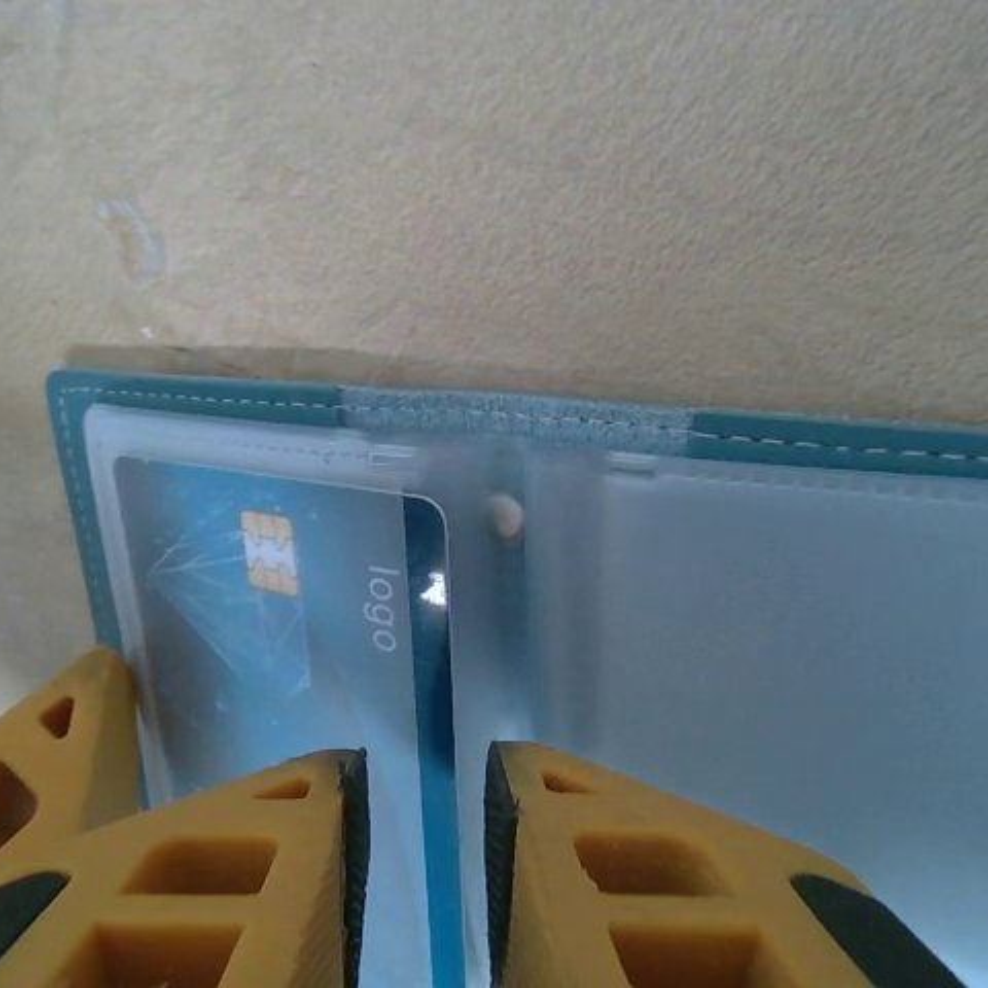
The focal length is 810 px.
Input: Can you confirm the jaws are lined up with the blue chip card near 285,597 to within 1.4 in? (yes/no)
Output: yes
Input: How far must I push the gripper forward so the fingertips line up with the blue chip card near 285,597?
Output: approximately 0.9 in
